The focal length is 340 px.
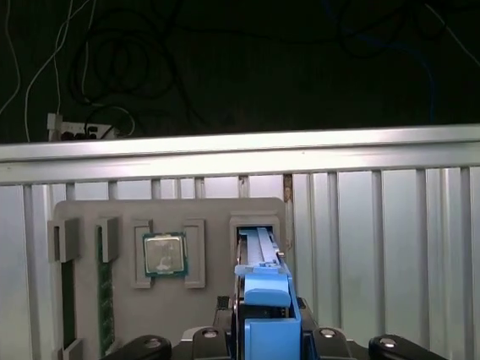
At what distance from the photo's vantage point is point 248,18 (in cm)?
110.3

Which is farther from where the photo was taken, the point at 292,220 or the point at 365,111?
the point at 365,111

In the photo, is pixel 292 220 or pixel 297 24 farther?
pixel 297 24

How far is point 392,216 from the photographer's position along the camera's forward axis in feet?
0.977

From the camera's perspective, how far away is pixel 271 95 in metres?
1.108

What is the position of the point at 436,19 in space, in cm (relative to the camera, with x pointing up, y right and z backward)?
(53.1, 65.1, -109.4)

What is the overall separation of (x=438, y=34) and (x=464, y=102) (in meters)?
0.240

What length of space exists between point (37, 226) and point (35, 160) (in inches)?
2.37

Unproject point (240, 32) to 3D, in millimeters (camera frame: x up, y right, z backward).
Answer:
(487, 2, -1105)

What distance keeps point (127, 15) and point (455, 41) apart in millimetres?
1093

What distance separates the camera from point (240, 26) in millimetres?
1104

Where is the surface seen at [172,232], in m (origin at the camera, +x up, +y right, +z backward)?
(-0.045, -0.057, -0.284)

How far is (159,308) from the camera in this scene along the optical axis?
294mm

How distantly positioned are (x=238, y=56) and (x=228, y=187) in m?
0.909

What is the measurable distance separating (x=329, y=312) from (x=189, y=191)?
0.168 m

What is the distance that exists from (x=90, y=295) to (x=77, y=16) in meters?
1.140

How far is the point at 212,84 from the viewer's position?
111.2 centimetres

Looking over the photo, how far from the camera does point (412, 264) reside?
0.977 feet

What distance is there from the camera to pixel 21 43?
1.141 meters

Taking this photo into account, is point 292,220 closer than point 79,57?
Yes

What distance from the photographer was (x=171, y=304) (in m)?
0.294
